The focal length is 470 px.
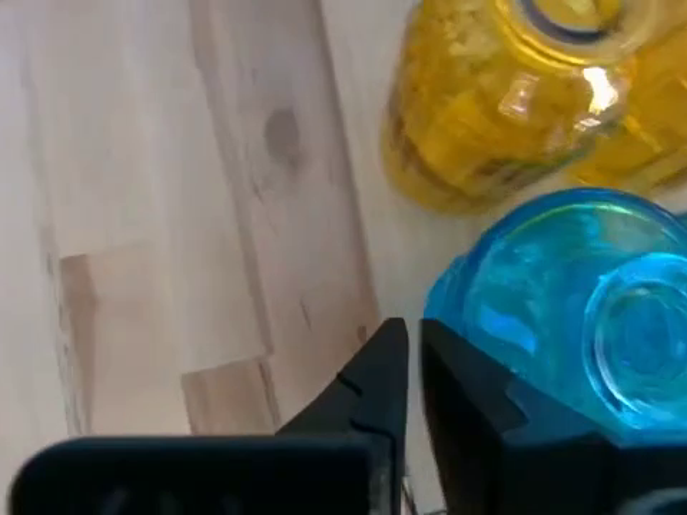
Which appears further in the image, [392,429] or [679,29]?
[679,29]

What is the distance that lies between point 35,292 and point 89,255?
0.028 meters

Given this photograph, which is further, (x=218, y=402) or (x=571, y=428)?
(x=218, y=402)

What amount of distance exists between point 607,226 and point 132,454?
0.097 metres

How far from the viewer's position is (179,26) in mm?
233

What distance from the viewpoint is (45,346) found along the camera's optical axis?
0.711ft

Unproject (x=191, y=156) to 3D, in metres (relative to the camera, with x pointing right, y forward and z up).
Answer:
(-0.072, 0.227, 0.048)

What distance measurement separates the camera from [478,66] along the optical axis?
0.100 metres

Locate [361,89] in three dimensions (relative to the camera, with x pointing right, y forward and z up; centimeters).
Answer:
(0.9, 23.2, 8.3)

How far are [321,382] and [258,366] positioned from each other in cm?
3.0

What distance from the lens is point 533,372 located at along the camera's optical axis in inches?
3.54

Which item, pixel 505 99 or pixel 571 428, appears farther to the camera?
pixel 505 99

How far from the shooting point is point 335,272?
22.3 cm

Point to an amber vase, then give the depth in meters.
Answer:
(553, 86), 0.096 meters

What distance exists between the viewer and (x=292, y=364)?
8.61 inches

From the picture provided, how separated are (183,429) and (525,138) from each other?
189mm

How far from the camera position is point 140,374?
217 mm

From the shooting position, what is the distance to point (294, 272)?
22.3 cm
